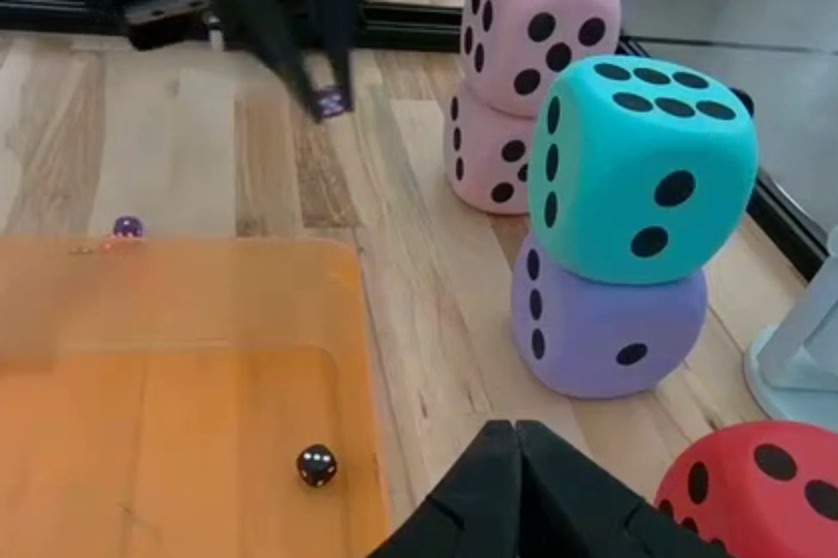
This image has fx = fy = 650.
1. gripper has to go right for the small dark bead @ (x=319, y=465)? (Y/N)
N
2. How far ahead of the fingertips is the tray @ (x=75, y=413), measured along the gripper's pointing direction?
18 cm
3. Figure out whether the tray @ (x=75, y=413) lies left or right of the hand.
left
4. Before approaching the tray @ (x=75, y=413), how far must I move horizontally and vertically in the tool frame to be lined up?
19 cm to the left, then 9 cm down
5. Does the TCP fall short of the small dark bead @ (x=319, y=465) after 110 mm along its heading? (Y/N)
Y
